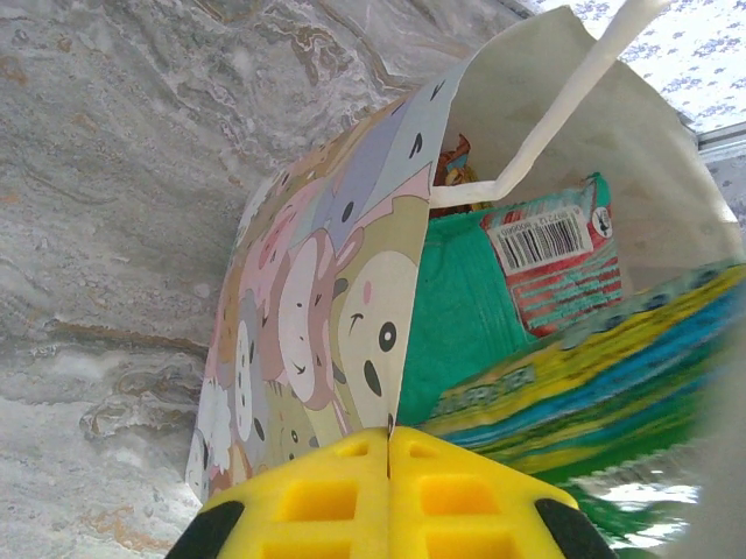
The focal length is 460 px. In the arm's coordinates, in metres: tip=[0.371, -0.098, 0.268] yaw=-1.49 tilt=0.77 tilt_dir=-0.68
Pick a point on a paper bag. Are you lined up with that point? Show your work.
Paper bag: at (304, 369)
Spot straight below the gripper: (319, 423)
Gap right in the image ≈ 0.006 m, after correcting for the viewing angle (in raw pixels, the point is left of the landing spot)
Gap up in the image ≈ 0.012 m
Image right, in the arm's axes = (cos(yaw), sin(yaw)) = (cos(-1.49), sin(-1.49)) = (0.081, -0.997)
Image up, in the arm's axes = (-sin(yaw), cos(yaw)) = (0.997, 0.081)
Move = gap right × image right + gap up × image up = 0.006 × (0.081, -0.997) + 0.012 × (0.997, 0.081) = (0.012, -0.005) m
Target = tip + move = (0.371, -0.098) + (0.012, -0.005) = (0.383, -0.103) m
Length of the move = √(0.012² + (-0.005)²) = 0.013 m
Lined up (within 0.02 m)? 0.013 < 0.02, so yes
